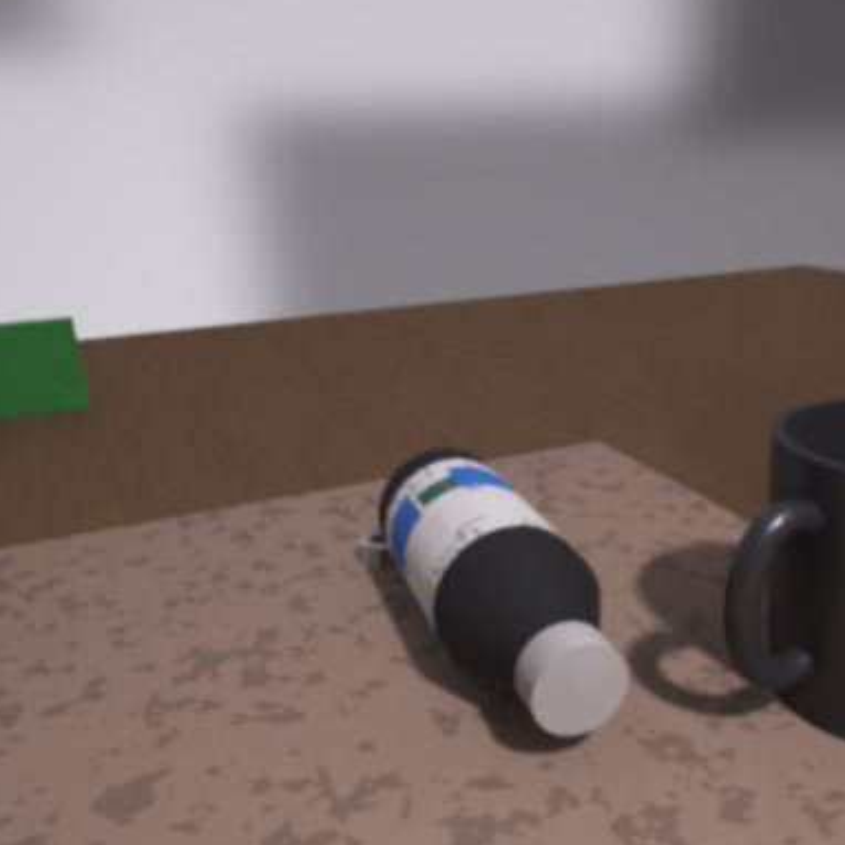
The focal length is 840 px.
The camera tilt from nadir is 73°.
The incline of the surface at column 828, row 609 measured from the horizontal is 84°.
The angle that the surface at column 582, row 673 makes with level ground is 90°.
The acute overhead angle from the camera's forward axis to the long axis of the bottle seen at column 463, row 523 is 14°.
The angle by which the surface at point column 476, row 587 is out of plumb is 39°.
